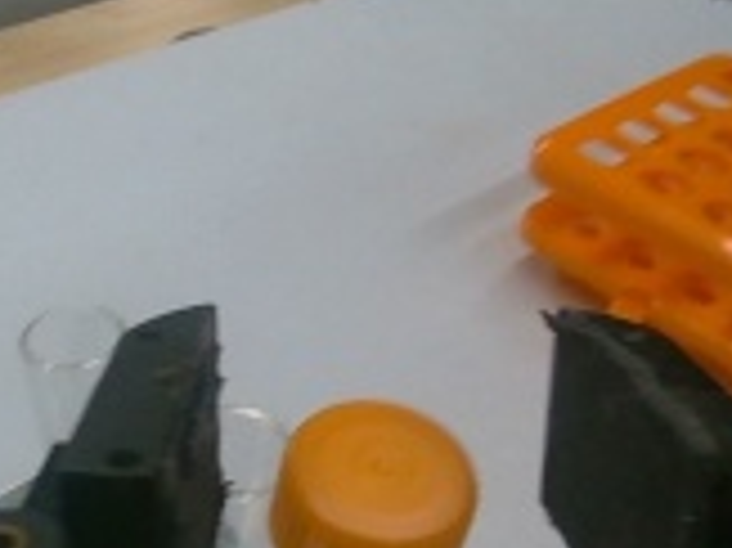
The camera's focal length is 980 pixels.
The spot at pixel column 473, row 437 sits 11.1 inches from the camera.
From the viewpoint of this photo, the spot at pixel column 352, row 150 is 15.9 inches away.
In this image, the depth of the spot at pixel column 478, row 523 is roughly 10.1 inches.
